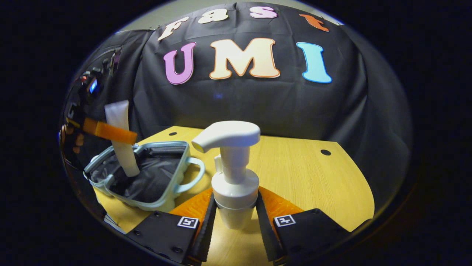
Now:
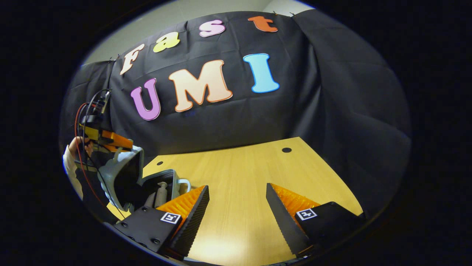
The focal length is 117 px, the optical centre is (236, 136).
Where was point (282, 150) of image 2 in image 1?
[321, 151]
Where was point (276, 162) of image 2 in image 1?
[315, 162]
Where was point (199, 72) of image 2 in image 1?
[246, 45]
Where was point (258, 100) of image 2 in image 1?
[306, 88]
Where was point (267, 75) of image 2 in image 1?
[320, 66]
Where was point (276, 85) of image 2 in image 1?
[328, 79]
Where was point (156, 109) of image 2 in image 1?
[188, 73]
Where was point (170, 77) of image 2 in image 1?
[212, 44]
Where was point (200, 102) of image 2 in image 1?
[240, 73]
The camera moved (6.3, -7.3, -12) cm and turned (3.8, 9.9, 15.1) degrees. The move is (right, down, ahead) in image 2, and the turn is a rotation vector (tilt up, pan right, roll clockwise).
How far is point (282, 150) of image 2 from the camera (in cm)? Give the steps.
Same point in image 1: (321, 151)
Lens distortion: too large to triangulate
Estimated depth: about 62.8 cm
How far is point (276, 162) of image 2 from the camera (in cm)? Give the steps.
Same point in image 1: (315, 162)
Lens distortion: too large to triangulate
Estimated depth: about 53.7 cm
